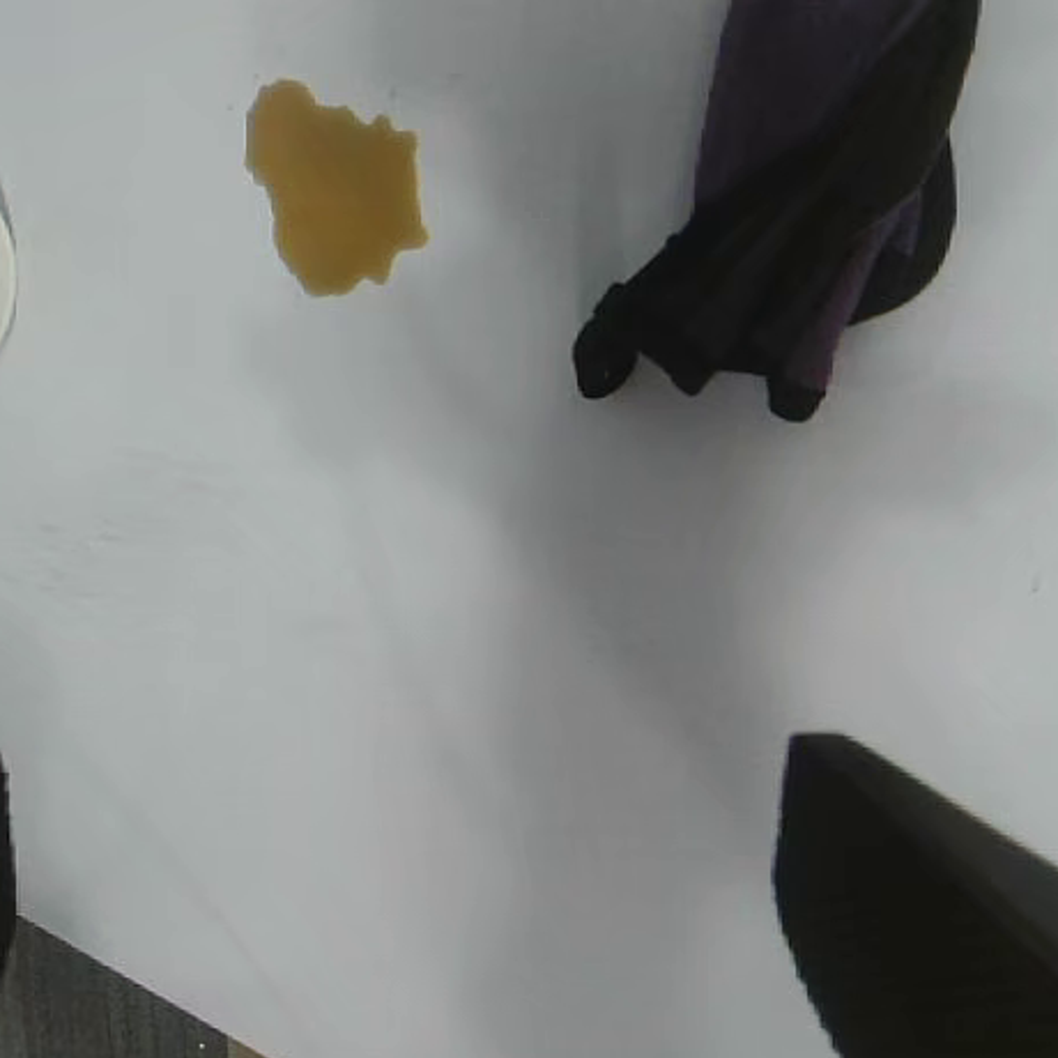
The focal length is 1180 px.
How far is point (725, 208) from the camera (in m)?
0.248
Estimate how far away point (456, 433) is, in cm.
33.3
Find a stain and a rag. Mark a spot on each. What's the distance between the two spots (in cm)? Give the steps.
Stain: pixel (339, 189), depth ~ 34.5 cm
Rag: pixel (803, 208), depth ~ 24.0 cm
Difference in the image plane ~ 10.3 cm
Depth difference = 34.5 - 24.0 = 10.5 cm
Distance = sqrt(difference in the image plane**2 + depth difference**2) = sqrt(10.3**2 + 10.5**2) = 14.7 cm
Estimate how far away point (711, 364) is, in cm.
25.5
